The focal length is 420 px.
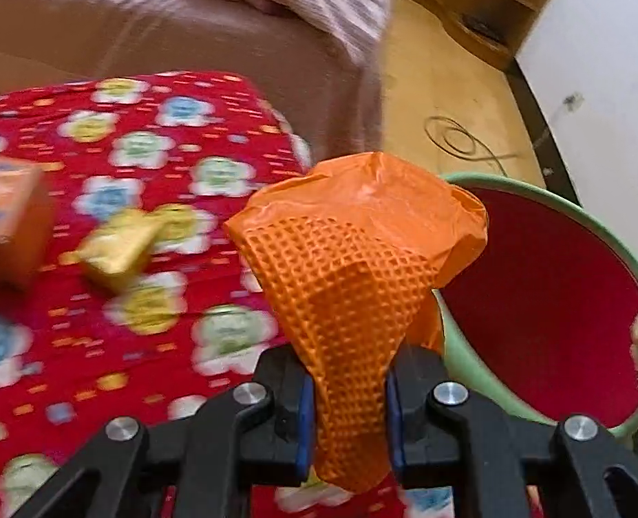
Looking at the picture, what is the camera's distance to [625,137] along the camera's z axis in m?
1.06

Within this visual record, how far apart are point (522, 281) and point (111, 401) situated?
1.222 feet

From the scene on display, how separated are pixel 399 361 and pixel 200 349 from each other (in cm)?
12.8

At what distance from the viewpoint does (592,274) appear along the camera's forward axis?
335 millimetres

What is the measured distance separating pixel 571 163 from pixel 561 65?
564 mm

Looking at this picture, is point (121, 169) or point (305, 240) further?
point (121, 169)

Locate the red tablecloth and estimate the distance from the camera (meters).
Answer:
(100, 177), 0.236 meters

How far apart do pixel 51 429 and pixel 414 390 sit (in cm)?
16.0

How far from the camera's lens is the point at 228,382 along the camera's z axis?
0.19 meters

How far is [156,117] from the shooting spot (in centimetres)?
28.0

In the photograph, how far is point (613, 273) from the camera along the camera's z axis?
315 millimetres

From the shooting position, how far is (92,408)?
0.16 metres

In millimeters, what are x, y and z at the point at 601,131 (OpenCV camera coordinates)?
(991, -425, 1194)

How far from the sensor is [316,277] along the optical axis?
9.2 cm

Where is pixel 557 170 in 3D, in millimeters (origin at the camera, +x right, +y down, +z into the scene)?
(920, -325, 1427)

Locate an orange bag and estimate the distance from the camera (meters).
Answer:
(362, 259), 0.093 meters

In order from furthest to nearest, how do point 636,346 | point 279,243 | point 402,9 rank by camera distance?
point 402,9 → point 636,346 → point 279,243

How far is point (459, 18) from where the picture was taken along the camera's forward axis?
87.10 inches

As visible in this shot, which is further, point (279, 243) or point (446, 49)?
point (446, 49)
